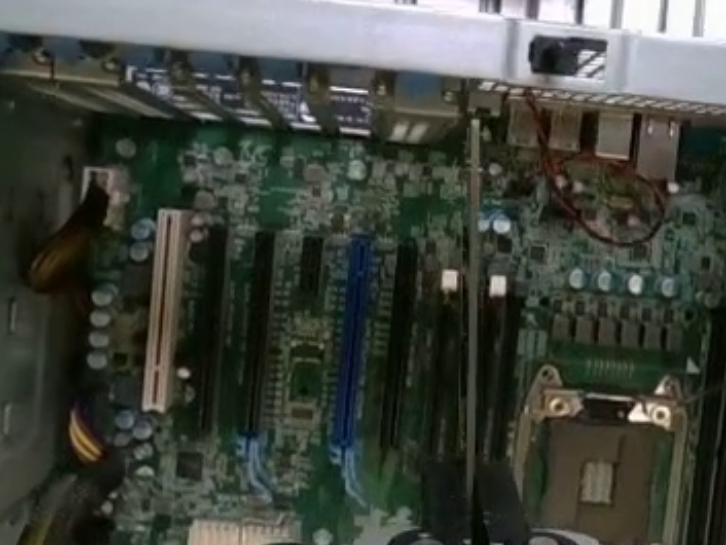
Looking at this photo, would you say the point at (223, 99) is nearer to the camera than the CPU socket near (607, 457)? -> Yes
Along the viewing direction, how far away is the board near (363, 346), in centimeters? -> Around 35.8 cm
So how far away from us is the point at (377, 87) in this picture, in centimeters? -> Around 23.5 cm
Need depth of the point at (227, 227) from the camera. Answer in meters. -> Around 0.354 m
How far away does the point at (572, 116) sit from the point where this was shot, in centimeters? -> Around 33.2 cm
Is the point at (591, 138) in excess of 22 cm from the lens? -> Yes
